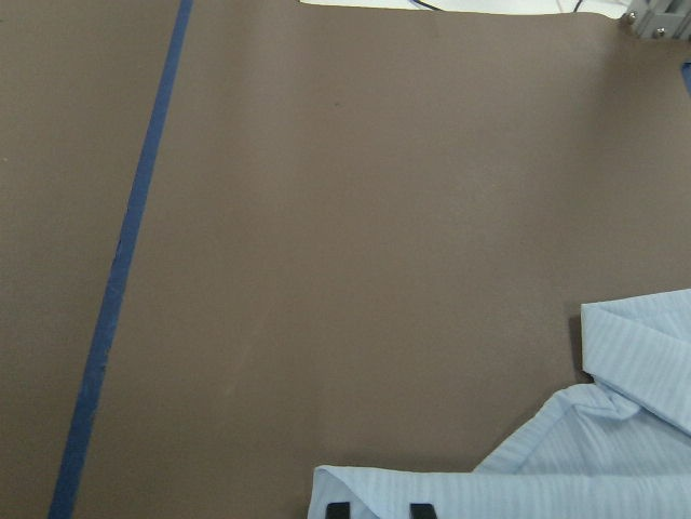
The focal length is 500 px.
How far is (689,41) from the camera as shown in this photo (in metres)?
0.42

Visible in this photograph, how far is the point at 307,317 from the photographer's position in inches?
10.45

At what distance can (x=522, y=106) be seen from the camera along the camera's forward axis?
365 mm

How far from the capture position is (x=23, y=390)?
0.23 meters

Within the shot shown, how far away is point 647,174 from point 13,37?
0.46 m

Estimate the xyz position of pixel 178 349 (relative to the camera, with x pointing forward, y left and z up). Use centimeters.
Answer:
(25.1, 8.4, -4.4)

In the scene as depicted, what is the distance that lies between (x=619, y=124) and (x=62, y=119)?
0.39 metres

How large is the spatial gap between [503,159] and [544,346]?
0.436 feet

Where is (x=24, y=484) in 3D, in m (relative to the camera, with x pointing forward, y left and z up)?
(0.215, 0.138, -0.096)

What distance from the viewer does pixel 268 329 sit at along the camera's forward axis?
261 millimetres

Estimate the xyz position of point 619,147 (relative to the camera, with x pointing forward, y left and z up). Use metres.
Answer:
(0.349, -0.190, 0.080)

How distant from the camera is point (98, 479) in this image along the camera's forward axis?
0.714ft

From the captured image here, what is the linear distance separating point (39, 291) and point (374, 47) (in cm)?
28.7

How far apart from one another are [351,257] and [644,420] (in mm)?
170

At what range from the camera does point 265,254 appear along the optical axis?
28.3 centimetres

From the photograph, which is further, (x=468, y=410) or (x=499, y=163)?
(x=499, y=163)

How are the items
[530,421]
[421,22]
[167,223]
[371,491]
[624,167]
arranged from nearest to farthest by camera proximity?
[371,491] → [530,421] → [167,223] → [624,167] → [421,22]

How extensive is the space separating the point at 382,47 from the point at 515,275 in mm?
213

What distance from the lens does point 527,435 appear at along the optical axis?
0.24 m

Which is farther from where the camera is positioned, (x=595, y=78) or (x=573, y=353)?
(x=595, y=78)

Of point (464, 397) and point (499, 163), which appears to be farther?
point (499, 163)

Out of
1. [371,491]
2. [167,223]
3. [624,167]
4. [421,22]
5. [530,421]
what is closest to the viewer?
[371,491]

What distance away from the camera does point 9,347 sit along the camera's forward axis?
0.805ft
